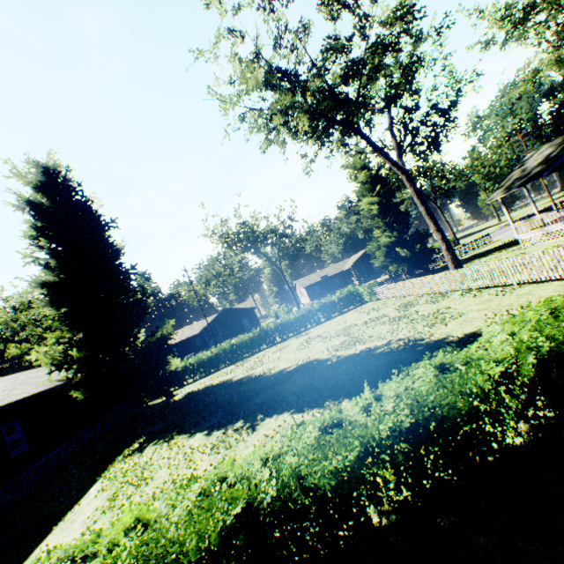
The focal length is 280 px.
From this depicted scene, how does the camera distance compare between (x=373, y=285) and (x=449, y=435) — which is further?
(x=373, y=285)

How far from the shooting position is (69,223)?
771 inches

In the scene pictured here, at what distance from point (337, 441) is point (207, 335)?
2209 inches

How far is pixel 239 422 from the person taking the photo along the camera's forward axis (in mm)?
11312

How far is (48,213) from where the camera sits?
19312 mm

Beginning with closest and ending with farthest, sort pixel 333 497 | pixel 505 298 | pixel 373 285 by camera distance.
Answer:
pixel 333 497
pixel 505 298
pixel 373 285

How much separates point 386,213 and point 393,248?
392 centimetres

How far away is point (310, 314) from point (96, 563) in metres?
26.6

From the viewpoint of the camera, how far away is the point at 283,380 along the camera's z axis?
14500 millimetres

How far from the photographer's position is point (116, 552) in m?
3.45

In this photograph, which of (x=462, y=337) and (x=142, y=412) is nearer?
(x=462, y=337)

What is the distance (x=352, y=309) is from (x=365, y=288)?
2.67m

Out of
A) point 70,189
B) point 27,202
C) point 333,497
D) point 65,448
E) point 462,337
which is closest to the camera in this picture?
point 333,497

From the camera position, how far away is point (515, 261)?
12812 millimetres

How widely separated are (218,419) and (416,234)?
1159 inches

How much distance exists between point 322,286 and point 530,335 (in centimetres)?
6002

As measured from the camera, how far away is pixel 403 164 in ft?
63.4

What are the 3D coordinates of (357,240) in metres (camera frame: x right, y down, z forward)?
(21.26, -11.81, 79.56)

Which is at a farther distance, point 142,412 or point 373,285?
point 373,285

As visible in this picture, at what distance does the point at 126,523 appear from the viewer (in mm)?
4207

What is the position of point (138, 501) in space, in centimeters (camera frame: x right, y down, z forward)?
(-428, 657, 842)

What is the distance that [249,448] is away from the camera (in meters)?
8.77

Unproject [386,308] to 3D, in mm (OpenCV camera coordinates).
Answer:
(8008, 2061, 21625)
